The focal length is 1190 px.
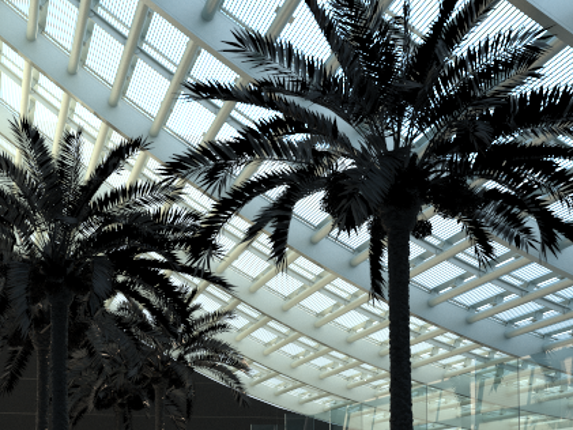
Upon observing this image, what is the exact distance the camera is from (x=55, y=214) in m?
17.6

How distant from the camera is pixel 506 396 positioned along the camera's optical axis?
12.5 metres

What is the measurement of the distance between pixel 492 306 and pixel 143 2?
9.61 metres

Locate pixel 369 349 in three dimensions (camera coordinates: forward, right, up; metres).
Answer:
(31.40, 2.18, -3.51)

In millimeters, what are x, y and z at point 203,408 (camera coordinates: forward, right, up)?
(42712, -3015, -6928)

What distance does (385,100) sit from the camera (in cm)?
1255

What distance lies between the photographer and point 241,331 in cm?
3699

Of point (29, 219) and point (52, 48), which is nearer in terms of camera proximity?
point (29, 219)

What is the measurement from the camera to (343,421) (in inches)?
703

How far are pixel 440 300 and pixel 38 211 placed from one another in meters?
10.3

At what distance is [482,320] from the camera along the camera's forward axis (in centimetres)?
2580

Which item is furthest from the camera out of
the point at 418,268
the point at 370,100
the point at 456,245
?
the point at 418,268

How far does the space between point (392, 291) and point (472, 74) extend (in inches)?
97.2

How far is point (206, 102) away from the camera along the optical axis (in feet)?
73.1

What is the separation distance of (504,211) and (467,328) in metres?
11.3

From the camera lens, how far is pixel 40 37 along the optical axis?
979 inches

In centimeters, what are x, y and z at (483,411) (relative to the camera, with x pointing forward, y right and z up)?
(1241, 209, -206)

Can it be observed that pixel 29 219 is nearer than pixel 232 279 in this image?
Yes

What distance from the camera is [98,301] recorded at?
16237mm

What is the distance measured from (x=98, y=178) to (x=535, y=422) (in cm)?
797

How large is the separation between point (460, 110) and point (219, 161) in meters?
3.00

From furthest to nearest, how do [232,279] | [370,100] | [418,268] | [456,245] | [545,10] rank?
[232,279], [418,268], [456,245], [545,10], [370,100]

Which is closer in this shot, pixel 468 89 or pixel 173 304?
pixel 468 89
